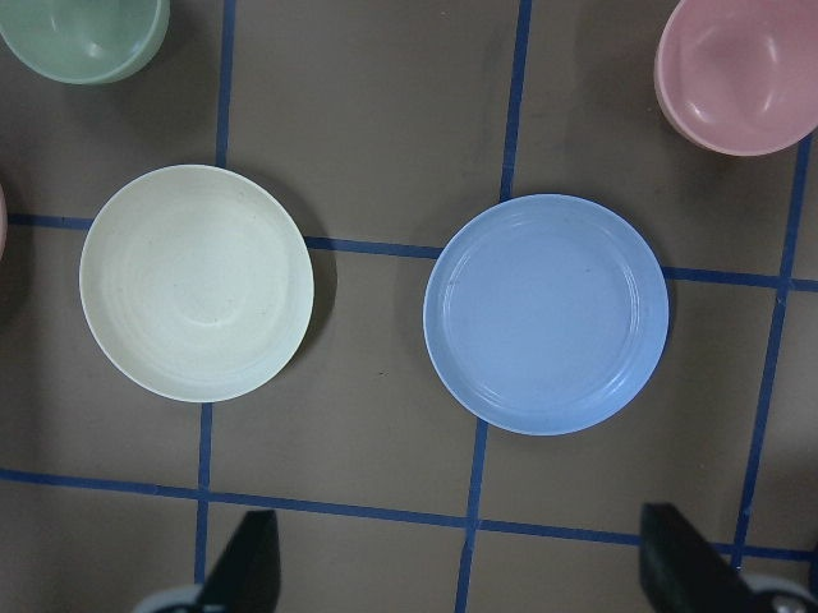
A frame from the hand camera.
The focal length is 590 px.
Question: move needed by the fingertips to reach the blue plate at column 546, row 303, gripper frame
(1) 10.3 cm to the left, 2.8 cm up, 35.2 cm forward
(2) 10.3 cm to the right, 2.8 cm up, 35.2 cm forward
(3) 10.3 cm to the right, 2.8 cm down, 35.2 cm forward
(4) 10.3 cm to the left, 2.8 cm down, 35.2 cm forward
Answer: 2

